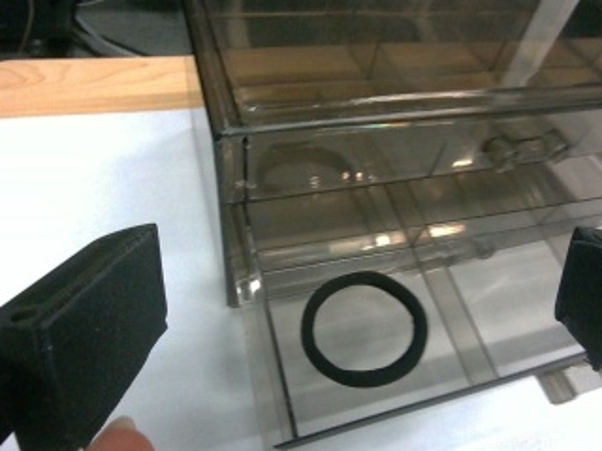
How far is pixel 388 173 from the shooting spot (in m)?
0.151

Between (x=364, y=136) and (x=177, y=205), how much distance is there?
133 millimetres

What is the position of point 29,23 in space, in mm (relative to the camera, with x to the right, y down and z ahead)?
(-747, -557, 1156)

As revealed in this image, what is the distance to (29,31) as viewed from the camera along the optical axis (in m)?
1.174

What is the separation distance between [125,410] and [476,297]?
0.174 meters

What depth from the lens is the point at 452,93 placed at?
14.0 cm

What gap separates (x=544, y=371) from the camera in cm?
13.3

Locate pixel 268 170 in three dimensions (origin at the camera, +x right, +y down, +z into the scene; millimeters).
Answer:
(-10, -18, 132)

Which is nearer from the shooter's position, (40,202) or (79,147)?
(40,202)

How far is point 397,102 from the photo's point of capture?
0.432 ft

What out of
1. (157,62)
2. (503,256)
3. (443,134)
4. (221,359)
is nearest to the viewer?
(443,134)

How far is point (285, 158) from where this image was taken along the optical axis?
5.13 inches

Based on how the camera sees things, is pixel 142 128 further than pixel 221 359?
Yes

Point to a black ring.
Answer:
(362, 329)

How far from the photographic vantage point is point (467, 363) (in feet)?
0.625

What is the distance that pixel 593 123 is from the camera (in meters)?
0.160

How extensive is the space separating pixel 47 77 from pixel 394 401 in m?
0.328

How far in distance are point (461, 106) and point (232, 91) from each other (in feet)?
0.251
